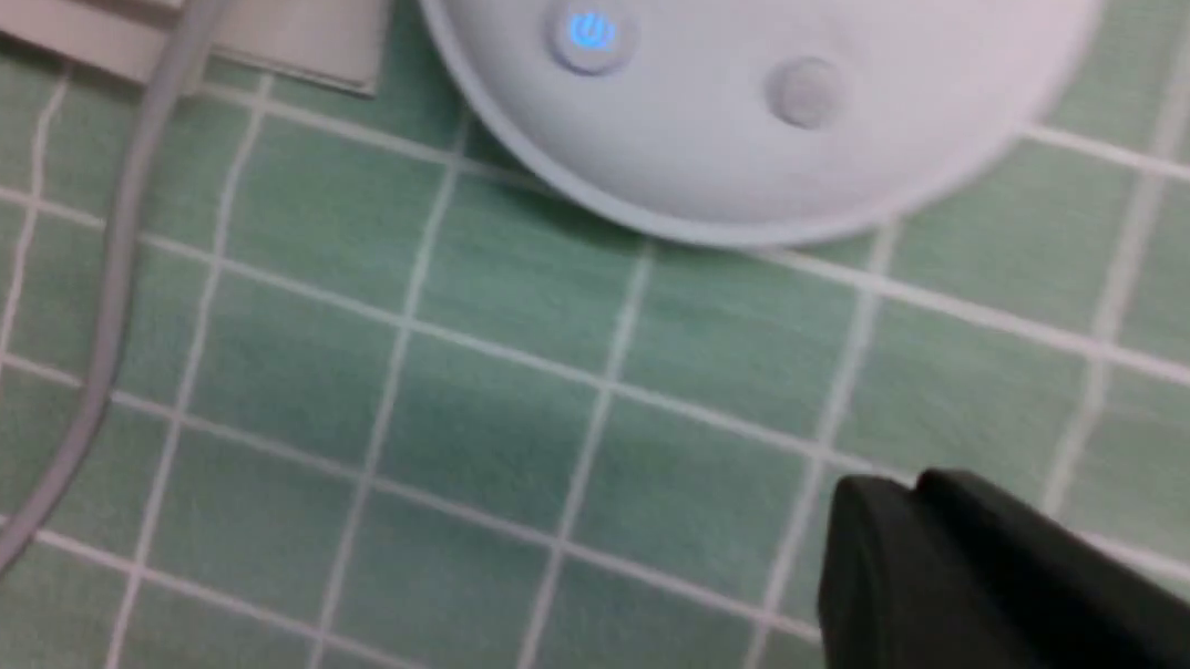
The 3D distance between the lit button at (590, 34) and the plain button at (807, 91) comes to 4.3 cm.
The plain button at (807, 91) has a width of 1.4 cm.
